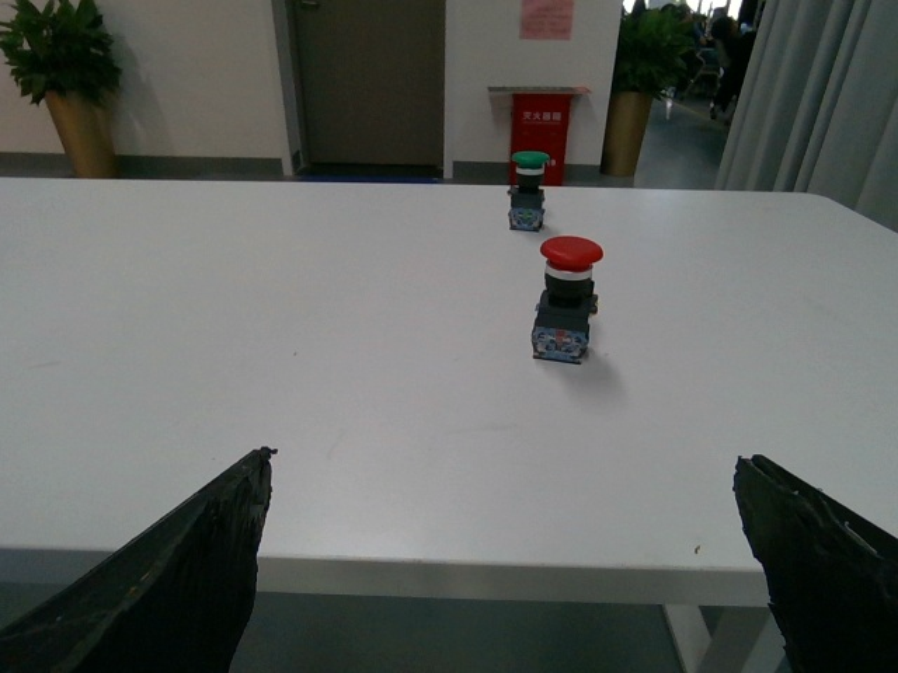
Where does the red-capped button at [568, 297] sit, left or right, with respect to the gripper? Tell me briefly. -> Looks like right.
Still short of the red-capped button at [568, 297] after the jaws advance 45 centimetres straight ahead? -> No
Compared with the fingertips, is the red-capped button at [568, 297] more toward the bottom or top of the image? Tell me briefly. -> The red-capped button at [568, 297] is closer to the top edge than the fingertips.
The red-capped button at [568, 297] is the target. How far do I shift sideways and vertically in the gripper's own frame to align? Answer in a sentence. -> Shift 6.5 centimetres right and 7.8 centimetres down.
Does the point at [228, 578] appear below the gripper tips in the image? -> Yes.
